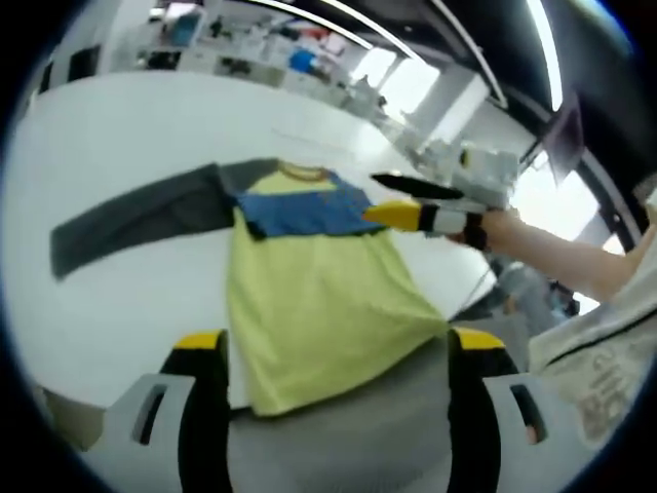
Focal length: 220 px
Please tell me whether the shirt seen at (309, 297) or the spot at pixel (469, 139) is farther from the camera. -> the spot at pixel (469, 139)
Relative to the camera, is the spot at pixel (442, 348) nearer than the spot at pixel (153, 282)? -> nope
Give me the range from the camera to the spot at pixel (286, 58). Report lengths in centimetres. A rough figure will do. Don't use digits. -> one hundred seventy-three centimetres
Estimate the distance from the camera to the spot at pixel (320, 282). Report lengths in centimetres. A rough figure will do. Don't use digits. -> thirty centimetres
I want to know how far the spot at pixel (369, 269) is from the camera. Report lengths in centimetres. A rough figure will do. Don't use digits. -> thirty-six centimetres
